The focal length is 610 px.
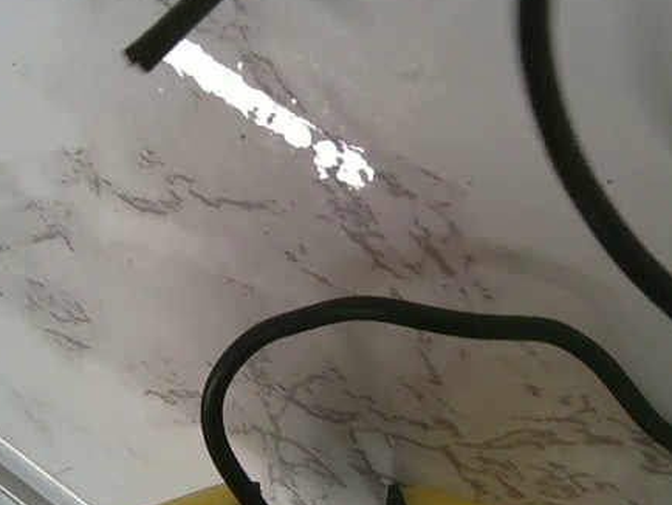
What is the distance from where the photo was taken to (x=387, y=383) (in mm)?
88

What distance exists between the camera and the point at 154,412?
4.22 inches

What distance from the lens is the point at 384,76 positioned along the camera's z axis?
72mm

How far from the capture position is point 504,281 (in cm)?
7.6

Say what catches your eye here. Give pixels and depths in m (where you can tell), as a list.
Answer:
- marble table (11, 212): 0.101 m
- black cable (446, 313)

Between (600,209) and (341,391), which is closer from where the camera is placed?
(600,209)

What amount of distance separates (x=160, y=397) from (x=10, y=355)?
0.112ft

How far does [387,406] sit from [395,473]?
0.012 m

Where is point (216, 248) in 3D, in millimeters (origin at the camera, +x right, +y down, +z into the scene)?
(-18, -1, 89)

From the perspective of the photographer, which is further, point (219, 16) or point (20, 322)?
point (20, 322)

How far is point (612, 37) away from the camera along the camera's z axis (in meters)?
0.063

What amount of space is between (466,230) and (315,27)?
1.18 inches

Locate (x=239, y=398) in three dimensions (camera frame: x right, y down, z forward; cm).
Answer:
(-1.6, 2.4, 9.9)

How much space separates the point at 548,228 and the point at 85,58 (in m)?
0.065

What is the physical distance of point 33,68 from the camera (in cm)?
8.8

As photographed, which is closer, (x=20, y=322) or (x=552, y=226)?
(x=552, y=226)

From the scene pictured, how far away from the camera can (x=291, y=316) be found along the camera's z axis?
88mm

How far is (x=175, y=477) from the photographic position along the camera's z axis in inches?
4.41
